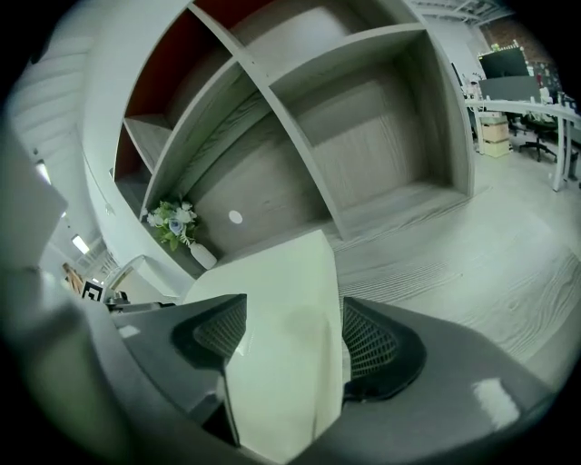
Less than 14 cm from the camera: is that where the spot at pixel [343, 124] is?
no
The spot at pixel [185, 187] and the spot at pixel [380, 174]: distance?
567 mm
